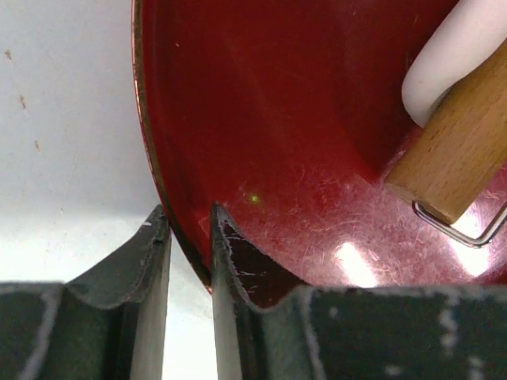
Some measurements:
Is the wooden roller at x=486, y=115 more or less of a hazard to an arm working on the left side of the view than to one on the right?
less
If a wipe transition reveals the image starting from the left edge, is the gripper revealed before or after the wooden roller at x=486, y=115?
before
